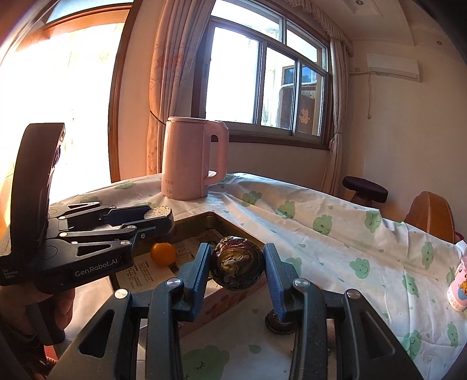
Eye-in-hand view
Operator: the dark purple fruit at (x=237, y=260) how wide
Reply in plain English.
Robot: The span of the dark purple fruit at (x=237, y=260) from edge to edge is 34 millimetres.
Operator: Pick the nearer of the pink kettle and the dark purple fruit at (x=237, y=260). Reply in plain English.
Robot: Of the pink kettle and the dark purple fruit at (x=237, y=260), the shallower in depth is the dark purple fruit.
